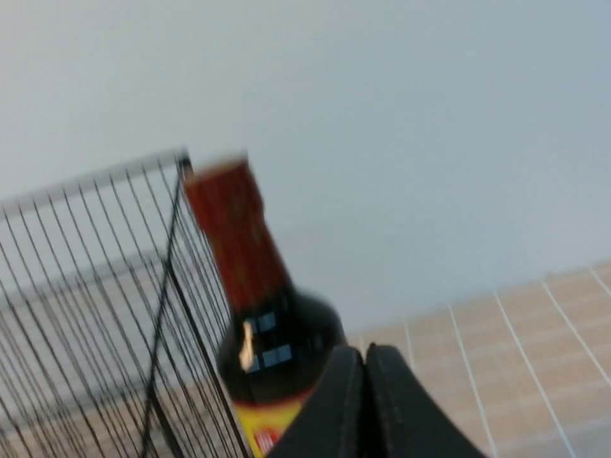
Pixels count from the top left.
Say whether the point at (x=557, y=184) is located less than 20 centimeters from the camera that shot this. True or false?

False.

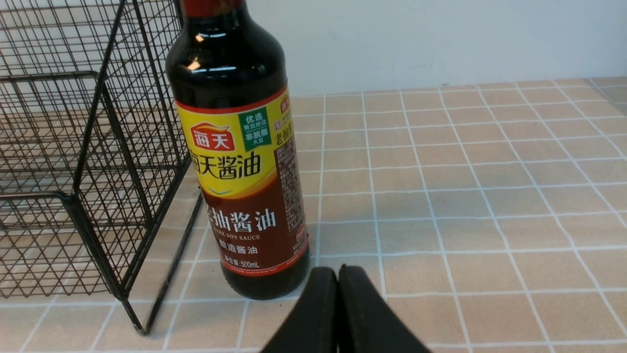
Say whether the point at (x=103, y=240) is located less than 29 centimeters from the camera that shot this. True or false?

False.

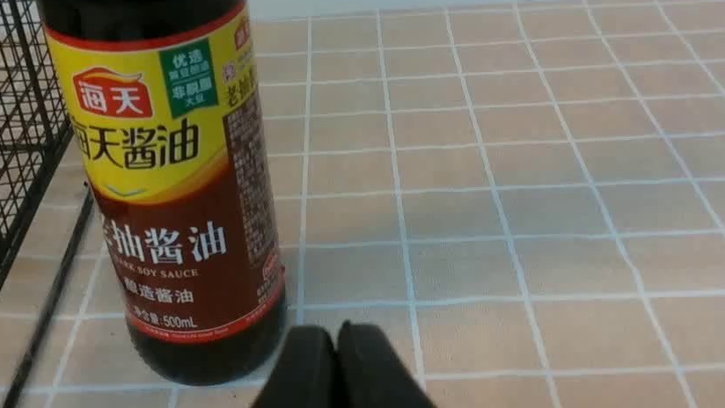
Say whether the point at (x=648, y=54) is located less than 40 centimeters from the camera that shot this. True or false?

False.

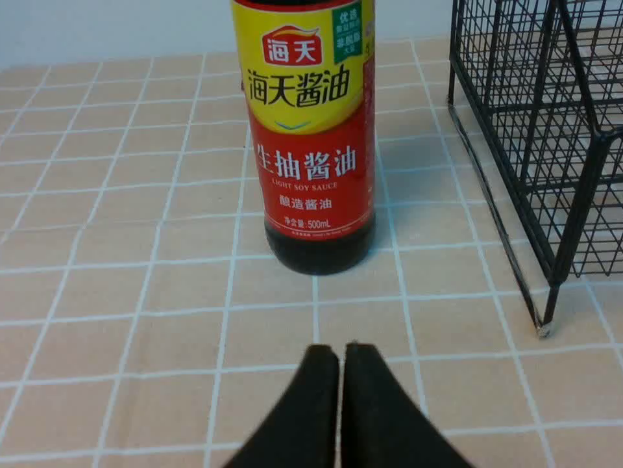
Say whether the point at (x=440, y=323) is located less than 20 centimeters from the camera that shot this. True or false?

False.

